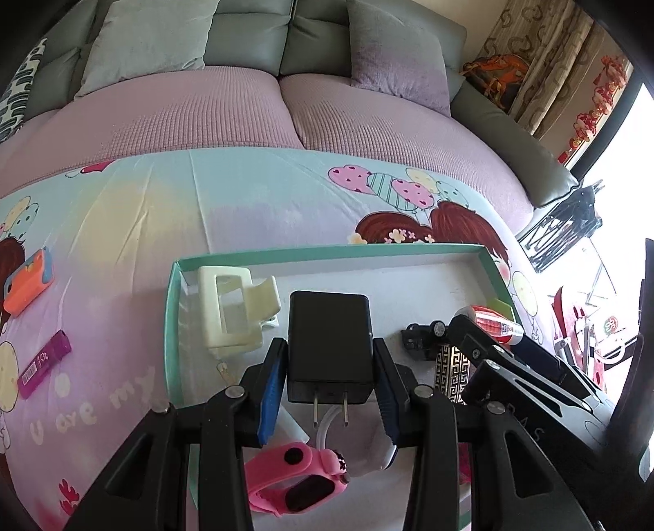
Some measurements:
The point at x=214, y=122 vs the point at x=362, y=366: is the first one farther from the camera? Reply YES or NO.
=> YES
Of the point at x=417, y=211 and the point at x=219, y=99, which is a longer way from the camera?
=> the point at x=219, y=99
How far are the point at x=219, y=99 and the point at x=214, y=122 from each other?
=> around 107 mm
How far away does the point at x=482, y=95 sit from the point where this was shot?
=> around 737 mm
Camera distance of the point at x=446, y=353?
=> around 149 mm
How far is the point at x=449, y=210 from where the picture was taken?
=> around 297 mm
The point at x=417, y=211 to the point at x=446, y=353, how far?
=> around 178 mm
